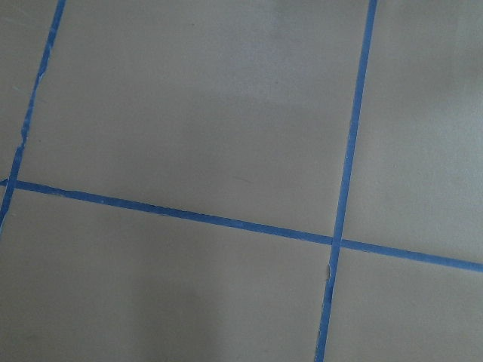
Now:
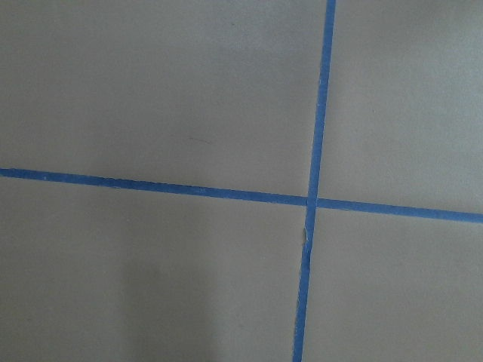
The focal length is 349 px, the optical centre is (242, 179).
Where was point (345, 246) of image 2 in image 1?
[364, 284]
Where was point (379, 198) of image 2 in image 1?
[396, 243]
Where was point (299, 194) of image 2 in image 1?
[325, 234]
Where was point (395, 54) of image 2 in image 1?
[414, 119]
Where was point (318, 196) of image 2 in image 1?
[343, 237]
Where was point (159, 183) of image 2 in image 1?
[202, 214]
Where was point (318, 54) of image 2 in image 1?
[349, 113]
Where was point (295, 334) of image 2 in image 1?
out of view
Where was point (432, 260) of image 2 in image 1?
[441, 303]
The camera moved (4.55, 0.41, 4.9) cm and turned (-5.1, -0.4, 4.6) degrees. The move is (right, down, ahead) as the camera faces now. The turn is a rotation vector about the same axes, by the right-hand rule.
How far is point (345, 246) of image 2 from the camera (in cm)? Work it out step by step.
Match in image 1: (364, 284)
Lens distortion: small
Corrected for the turn = (364, 284) rotated by (5.1, 0.4, -4.6) degrees = (371, 241)
Disparity in x = 371 − 345 = 26 px
Pixels from centre = 371 − 242 = 129 px
Depth = (focal length × move right − pixels from centre × move ahead) / disparity = (349 × 4.55 − 129 × 4.9) / 26 = (1587.95 − 632.1) / 26 = 955.85 / 26 = 36.8 cm
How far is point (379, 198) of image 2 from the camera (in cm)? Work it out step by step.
Match in image 1: (396, 243)
Lens distortion: small
Corrected for the turn = (396, 243) rotated by (5.1, 0.4, -4.6) degrees = (401, 199)
Disparity in x = 401 − 379 = 22 px
Pixels from centre = 401 − 242 = 159 px
Depth = (focal length × move right − pixels from centre × move ahead) / disparity = (349 × 4.55 − 159 × 4.9) / 22 = (1587.95 − 779.1) / 22 = 808.85 / 22 = 36.8 cm
